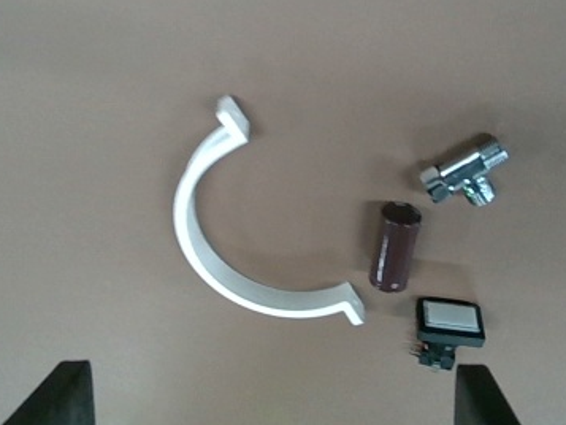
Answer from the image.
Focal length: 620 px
If the chrome fitting were slid left in the camera's view with the gripper held still, would the two get closer?
yes
With a left-right mirroring error, which side of the gripper would the brown cylinder at (x=398, y=245) show up on in the camera image, right or left?
left
